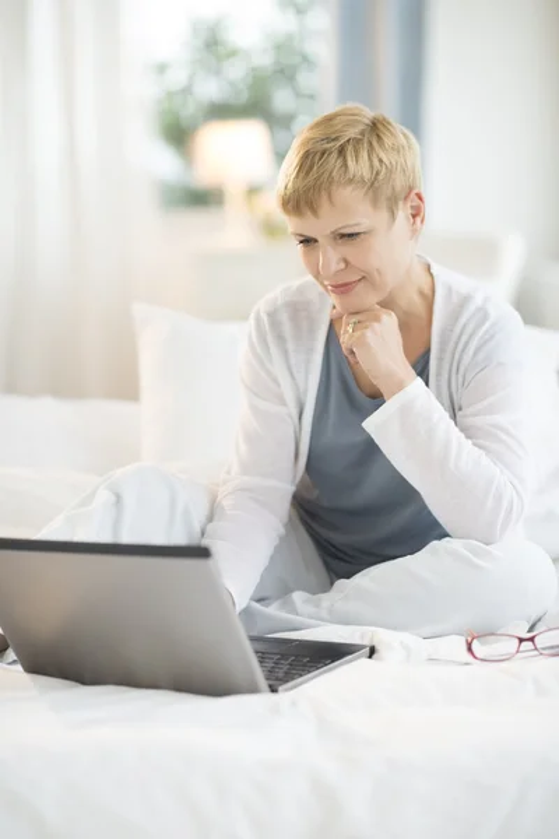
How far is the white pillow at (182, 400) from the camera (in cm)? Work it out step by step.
Opposite edges: (189, 315), (180, 469)
Actual size ~ 32.0 cm
Size in pixels = sqrt((189 - 180)**2 + (469 - 315)**2) = 154 px
Focal length ~ 1280 px
Distance = focal length * actual size / size in pixels = 1280 * 32.0 / 154 = 266.0 cm
